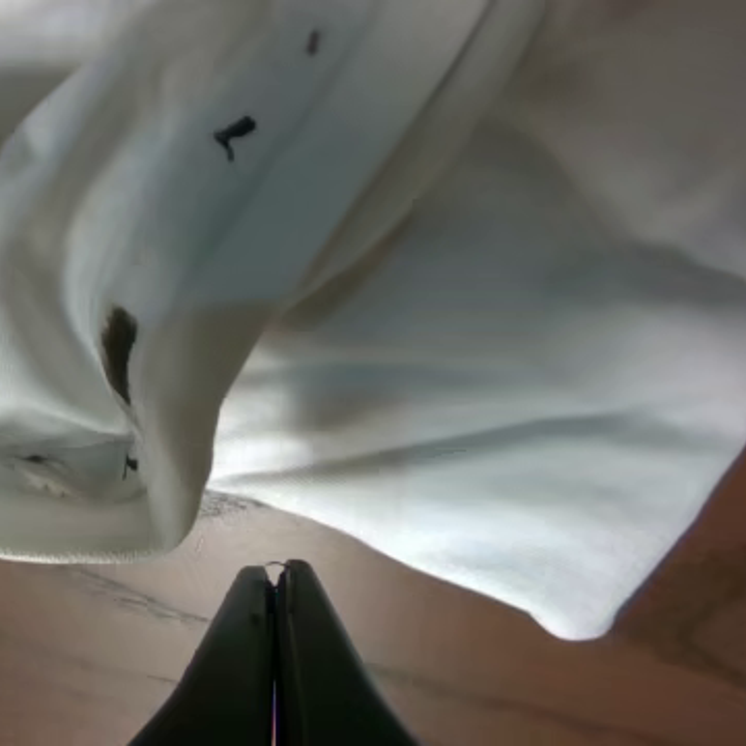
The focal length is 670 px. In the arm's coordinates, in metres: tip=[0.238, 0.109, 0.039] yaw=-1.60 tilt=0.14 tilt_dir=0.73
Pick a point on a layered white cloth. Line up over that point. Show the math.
Layered white cloth: at (158, 297)
Going straight down, the gripper lands at: (287, 521)
Offset right in the image ≈ -0.013 m
Offset up in the image ≈ 0.046 m
Image right, in the arm's axes = (cos(yaw), sin(yaw)) = (cos(-1.60), sin(-1.60)) = (-0.029, -1.000)
Image up, in the arm's axes = (-sin(yaw), cos(yaw)) = (1.000, -0.029)
Move = offset right × image right + offset up × image up = -0.013 × (-0.029, -1.000) + 0.046 × (1.000, -0.029) = (0.046, 0.012) m
New position = tip + move = (0.238, 0.109) + (0.046, 0.012) = (0.284, 0.121) m
Length of the move = √(0.046² + 0.012²) = 0.048 m
Lined up already (within 0.02 m)? 0.048 ≥ 0.02, so no
